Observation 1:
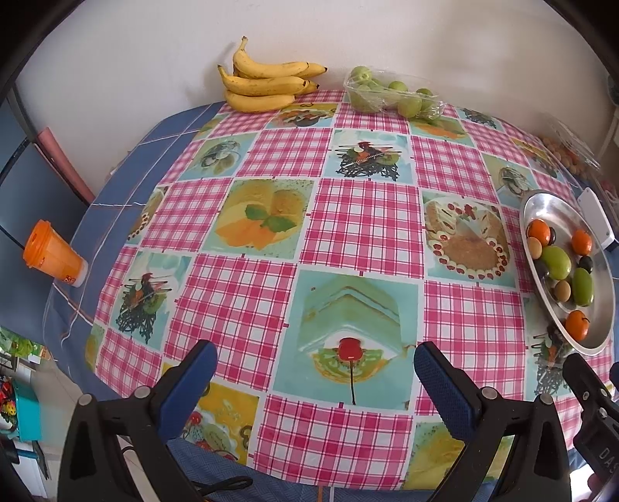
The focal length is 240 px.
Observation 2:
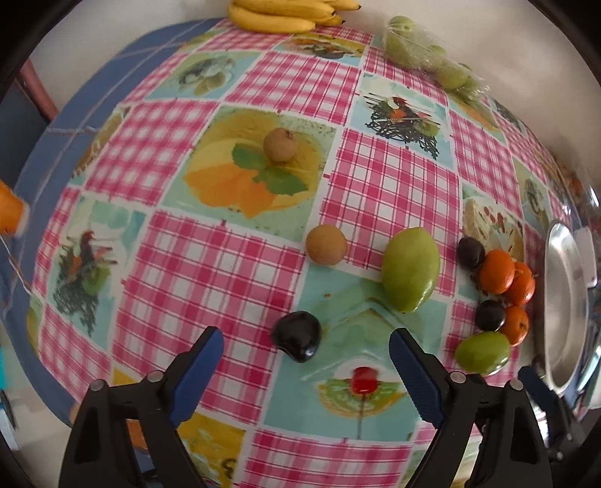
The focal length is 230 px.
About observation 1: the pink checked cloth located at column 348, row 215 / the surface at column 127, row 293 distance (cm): 30.3
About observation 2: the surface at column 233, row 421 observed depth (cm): 12.0
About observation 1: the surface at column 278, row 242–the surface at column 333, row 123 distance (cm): 25.0
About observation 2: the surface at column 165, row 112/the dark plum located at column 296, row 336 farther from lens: surface at column 165, row 112
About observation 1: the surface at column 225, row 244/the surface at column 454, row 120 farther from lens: surface at column 454, row 120
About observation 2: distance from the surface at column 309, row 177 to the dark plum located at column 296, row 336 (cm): 11.1
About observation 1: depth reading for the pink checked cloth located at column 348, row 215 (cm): 25.7
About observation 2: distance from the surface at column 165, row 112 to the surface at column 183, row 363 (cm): 23.7
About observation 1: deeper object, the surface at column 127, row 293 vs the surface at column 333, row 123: surface at column 333, row 123
